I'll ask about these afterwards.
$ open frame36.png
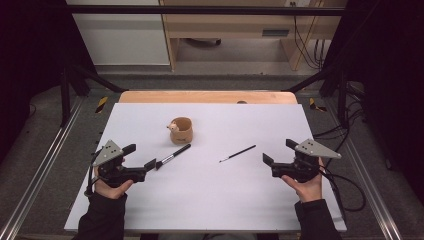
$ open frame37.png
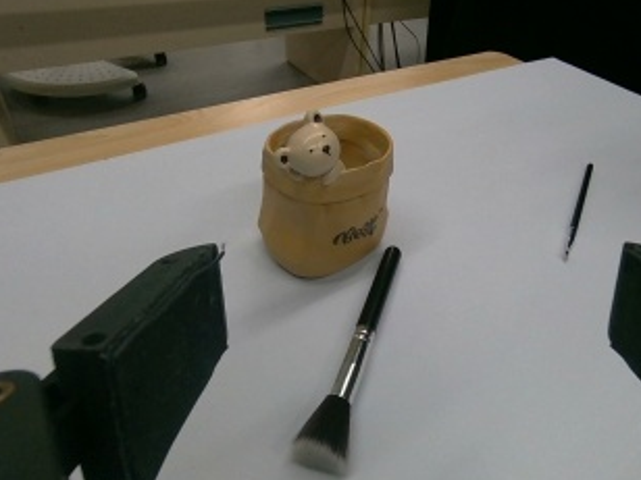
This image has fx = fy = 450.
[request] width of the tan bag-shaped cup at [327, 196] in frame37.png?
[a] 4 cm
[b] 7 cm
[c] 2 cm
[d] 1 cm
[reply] [b]
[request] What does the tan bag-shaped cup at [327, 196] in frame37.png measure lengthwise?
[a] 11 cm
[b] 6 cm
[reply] [a]
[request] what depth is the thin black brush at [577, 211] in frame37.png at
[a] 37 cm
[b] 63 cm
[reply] [a]
